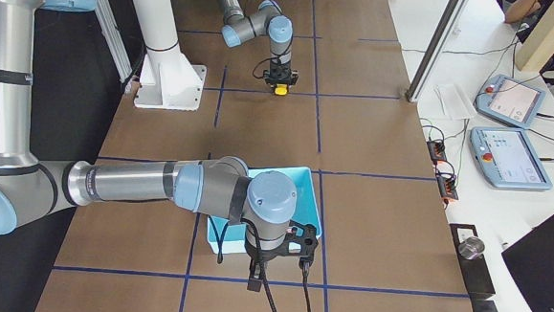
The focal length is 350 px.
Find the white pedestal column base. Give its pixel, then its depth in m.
(167, 78), 1.373 m
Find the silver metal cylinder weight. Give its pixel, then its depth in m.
(472, 247), 1.091 m
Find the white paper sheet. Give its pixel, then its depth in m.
(454, 105), 1.564 m
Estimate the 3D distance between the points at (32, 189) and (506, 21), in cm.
240.0
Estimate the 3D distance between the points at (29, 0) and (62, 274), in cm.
75.8
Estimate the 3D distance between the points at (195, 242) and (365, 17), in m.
1.441
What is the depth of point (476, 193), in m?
1.309
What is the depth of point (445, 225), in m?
1.119
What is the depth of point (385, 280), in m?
1.017
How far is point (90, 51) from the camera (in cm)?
134.3
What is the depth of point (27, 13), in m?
0.566
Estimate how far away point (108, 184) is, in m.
0.706
